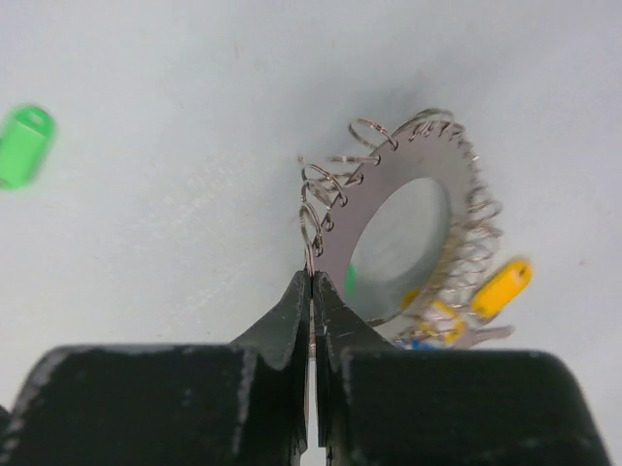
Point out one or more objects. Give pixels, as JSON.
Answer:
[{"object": "large silvery flat metal keyring", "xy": [428, 160]}]

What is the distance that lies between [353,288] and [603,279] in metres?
0.19

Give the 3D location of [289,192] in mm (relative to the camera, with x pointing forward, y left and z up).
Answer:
(240, 16, 27)

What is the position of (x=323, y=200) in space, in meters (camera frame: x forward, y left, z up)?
(0.233, -0.005, 0.021)

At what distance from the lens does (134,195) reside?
0.23 m

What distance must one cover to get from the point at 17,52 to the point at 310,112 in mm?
165

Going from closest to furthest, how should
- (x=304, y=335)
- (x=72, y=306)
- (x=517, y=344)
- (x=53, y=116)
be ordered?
(x=304, y=335) < (x=53, y=116) < (x=72, y=306) < (x=517, y=344)

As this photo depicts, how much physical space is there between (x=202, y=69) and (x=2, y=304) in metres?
0.19

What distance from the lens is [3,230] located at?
0.23 m

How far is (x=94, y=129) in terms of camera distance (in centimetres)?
22.0

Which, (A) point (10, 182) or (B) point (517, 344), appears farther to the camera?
(B) point (517, 344)

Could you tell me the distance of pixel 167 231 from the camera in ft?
0.77

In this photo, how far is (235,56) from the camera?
221 millimetres

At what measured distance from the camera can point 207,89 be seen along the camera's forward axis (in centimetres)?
22.3

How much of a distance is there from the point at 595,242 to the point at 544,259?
40mm

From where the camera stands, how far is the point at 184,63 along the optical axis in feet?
0.72

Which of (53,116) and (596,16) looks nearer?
(53,116)

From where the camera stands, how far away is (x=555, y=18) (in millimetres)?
237
